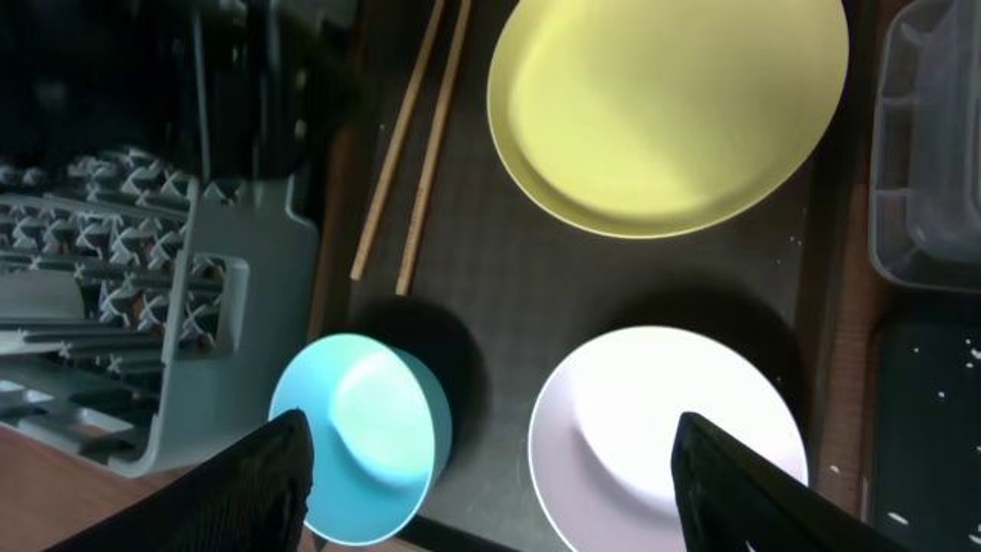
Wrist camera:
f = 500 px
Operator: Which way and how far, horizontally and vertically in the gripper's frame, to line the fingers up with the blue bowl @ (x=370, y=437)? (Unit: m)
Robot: Go 0.079 metres left and 0.166 metres down.
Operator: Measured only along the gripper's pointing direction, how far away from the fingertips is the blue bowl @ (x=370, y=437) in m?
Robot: It's 0.184 metres.
